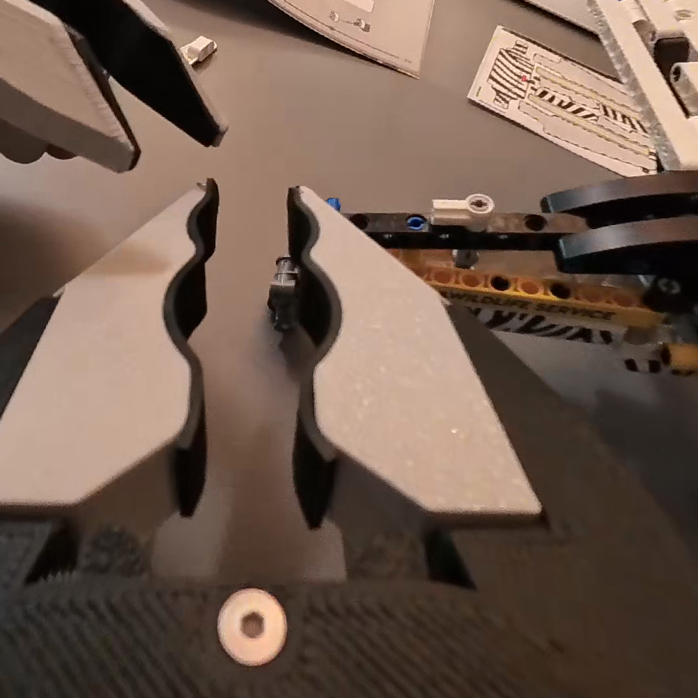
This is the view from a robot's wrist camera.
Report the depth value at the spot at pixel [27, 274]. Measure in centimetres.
17.4cm
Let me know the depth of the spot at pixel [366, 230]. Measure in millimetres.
161mm
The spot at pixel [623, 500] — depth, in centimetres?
7.5cm
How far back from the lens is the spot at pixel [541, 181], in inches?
11.6in
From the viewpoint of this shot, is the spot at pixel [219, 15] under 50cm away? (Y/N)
Y
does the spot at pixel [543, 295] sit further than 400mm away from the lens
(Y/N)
N
